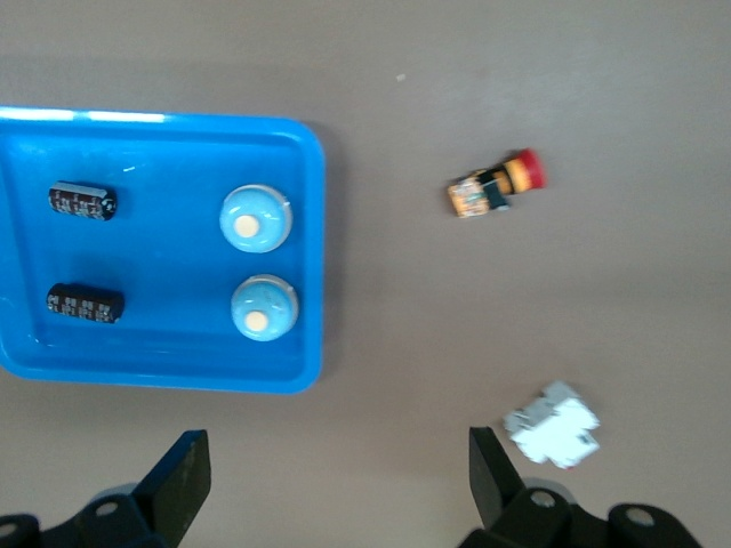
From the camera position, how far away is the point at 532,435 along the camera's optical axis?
44.6 cm

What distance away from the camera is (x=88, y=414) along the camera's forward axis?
49.5 cm

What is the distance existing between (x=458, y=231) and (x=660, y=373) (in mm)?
266

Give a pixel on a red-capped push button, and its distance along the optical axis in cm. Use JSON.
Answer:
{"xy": [497, 187], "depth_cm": 37.6}

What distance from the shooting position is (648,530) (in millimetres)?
91

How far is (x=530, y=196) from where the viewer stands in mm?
406

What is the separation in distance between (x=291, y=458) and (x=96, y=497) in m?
0.250

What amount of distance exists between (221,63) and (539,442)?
0.470 meters

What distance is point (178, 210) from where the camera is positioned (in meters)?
0.418

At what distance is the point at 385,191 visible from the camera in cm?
40.9

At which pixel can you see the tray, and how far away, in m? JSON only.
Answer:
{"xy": [310, 137], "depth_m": 0.365}

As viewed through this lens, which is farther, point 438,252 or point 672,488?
point 672,488

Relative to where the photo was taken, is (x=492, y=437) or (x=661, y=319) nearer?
(x=492, y=437)

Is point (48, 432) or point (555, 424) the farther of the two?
point (48, 432)

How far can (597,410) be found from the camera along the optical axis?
47.2 cm

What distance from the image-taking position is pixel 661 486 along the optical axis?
0.499m

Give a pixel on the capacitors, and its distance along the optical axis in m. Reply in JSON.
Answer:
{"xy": [82, 202], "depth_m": 0.390}

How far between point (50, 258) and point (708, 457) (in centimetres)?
72.9

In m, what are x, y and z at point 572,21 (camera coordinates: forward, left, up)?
(0.362, -0.169, 0.211)

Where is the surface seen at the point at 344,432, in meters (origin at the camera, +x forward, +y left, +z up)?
(0.491, 0.027, -0.174)

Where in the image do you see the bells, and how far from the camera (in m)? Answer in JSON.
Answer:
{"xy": [255, 218], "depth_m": 0.377}
